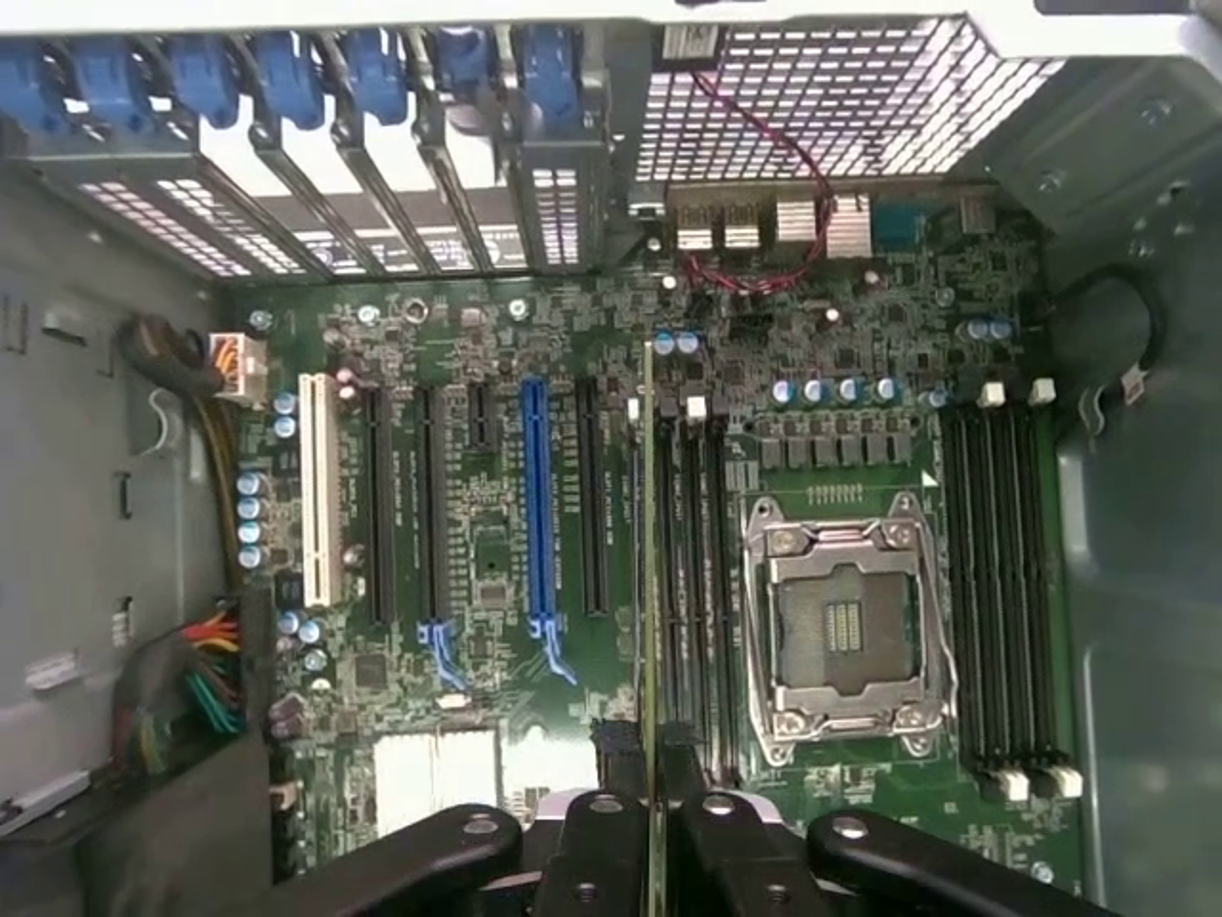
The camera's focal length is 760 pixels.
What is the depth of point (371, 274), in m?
0.289
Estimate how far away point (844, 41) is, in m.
0.183
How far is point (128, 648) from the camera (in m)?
0.230
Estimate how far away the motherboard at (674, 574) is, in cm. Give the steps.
Actual size ~ 30.6 cm
Endpoints: (277, 603), (1057, 547)
Apparent size = sqrt((1057 - 277)**2 + (603 - 547)**2) = 782 px
Distance from the camera = focal length * actual size / apparent size = 760 * 30.6 / 782 = 29.7 cm
